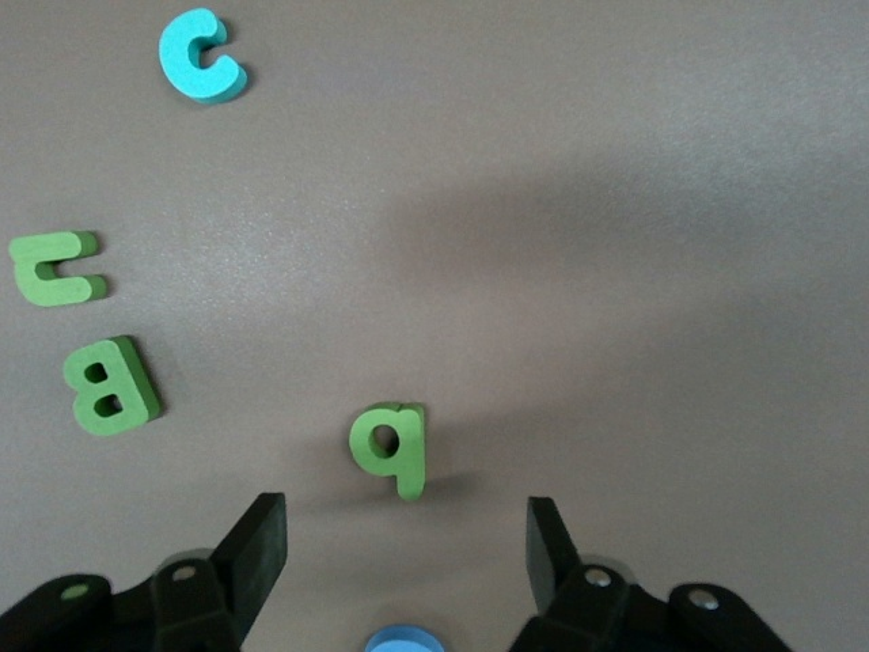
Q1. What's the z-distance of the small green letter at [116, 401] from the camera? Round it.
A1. ~18 centimetres

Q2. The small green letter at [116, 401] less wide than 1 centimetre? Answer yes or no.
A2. no

